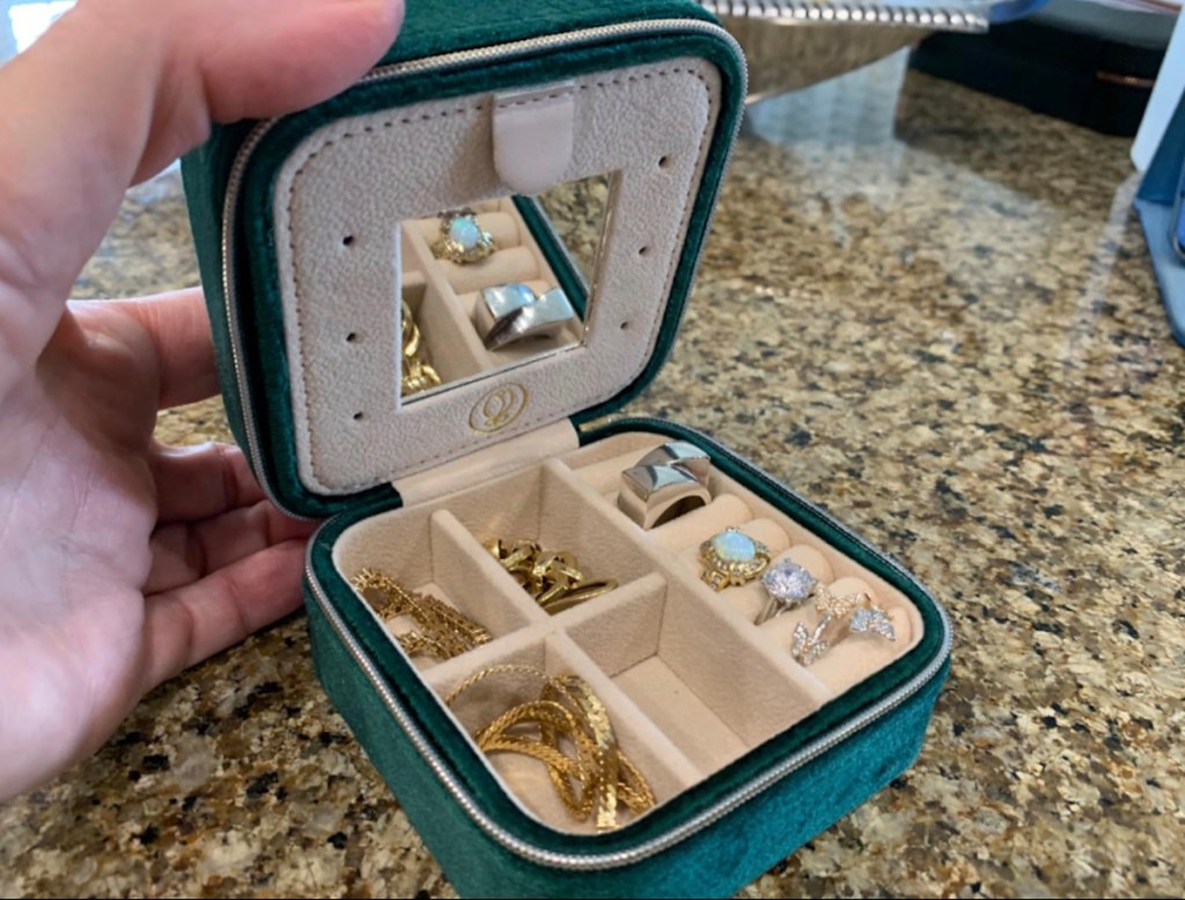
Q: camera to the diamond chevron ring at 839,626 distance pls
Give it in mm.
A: 295 millimetres.
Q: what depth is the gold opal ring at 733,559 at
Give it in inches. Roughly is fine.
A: 12 inches.
